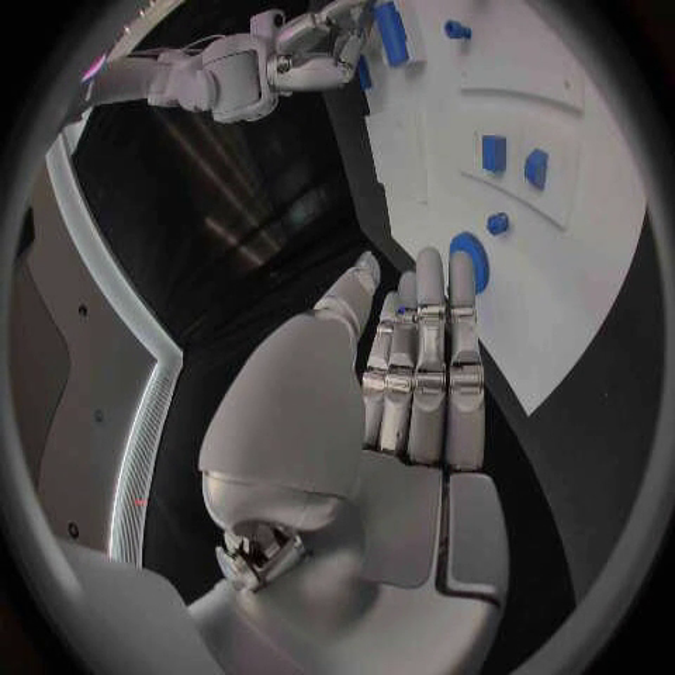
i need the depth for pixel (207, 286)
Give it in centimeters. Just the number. 110.5
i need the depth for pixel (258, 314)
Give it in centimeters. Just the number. 126.5
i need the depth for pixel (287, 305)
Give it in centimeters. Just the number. 118.2
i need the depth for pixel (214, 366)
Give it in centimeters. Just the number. 120.4
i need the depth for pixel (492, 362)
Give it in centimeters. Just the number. 22.4
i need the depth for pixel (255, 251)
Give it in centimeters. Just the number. 105.1
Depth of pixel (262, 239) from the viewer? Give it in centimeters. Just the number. 101.5
